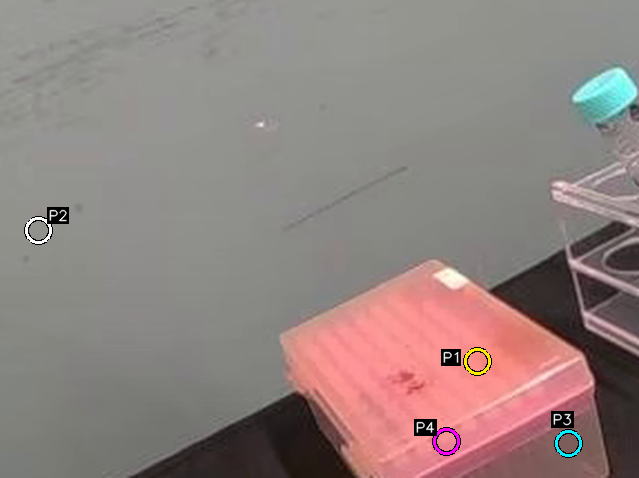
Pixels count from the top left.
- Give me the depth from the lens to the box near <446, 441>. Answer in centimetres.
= 30.3
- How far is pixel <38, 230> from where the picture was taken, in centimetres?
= 66.3
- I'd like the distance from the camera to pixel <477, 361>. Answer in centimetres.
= 33.0
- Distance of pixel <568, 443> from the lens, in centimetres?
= 31.8
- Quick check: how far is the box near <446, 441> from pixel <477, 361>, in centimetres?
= 3.9
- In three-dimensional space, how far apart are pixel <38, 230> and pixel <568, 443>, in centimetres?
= 46.7
